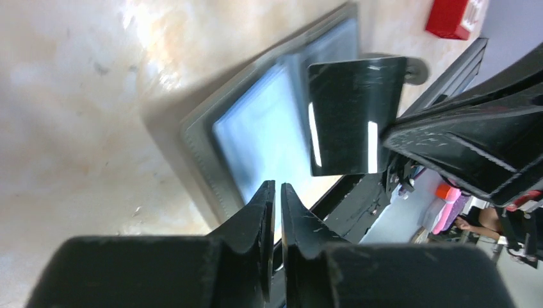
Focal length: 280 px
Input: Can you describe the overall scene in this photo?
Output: A gripper with dark jaws is over a pale, speckled surface, near a grey-edged object with a light bluish-white face. A black rectangular piece is held above or beside that object, with larger black parts to the right. In the blurry background on the right there are brightly coloured items and what looks like part of a person.
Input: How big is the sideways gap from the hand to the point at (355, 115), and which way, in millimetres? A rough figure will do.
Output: right: 49 millimeters
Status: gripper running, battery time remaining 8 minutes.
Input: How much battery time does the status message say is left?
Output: The status message says 8 minutes of battery time are left.
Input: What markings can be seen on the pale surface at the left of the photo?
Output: It has scattered whitish flecks and a few darker spots.
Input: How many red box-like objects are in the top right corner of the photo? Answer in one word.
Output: One
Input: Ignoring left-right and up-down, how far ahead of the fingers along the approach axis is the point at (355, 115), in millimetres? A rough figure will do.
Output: about 47 millimeters
